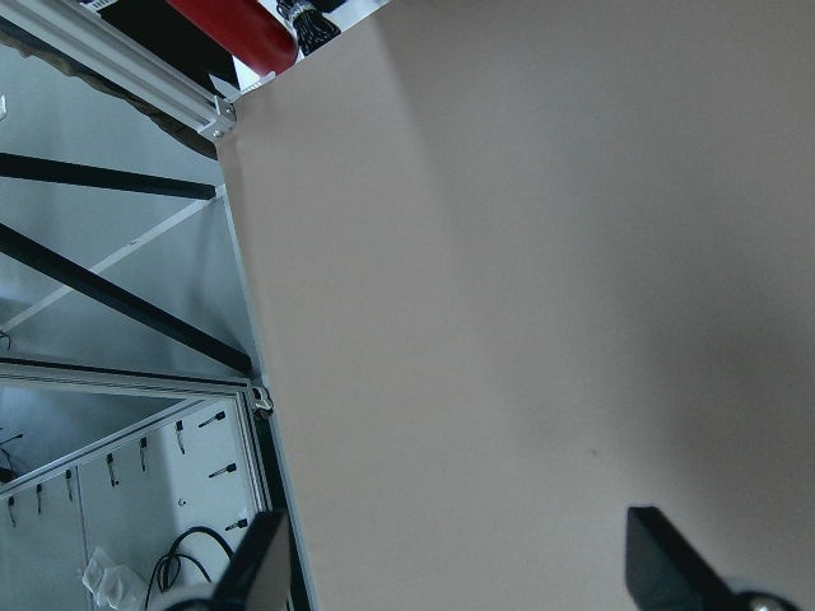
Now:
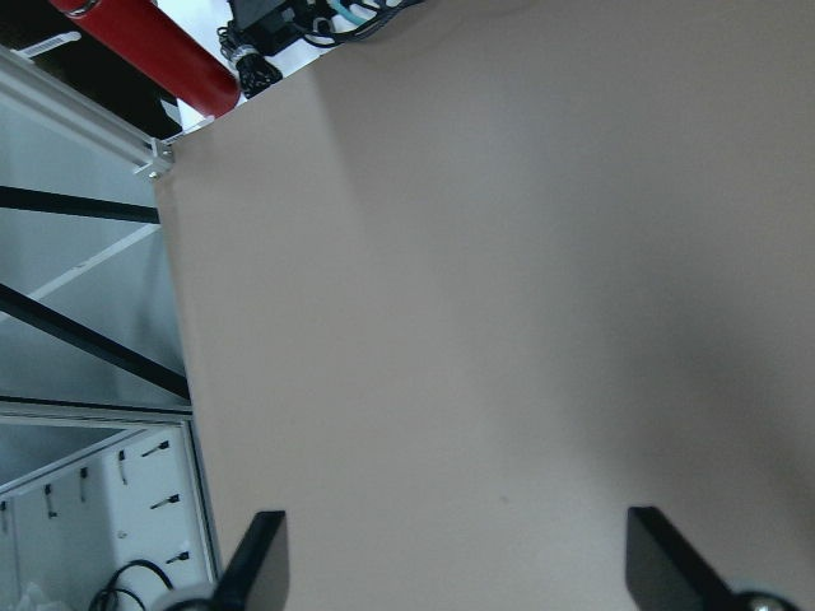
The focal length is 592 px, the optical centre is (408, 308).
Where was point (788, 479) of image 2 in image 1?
out of view
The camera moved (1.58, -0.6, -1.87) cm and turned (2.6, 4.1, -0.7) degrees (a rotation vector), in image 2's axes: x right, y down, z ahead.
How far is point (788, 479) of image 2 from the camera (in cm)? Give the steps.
Match in image 1: out of view, so can't triangulate
Depth by eye ≈ 37.5 cm
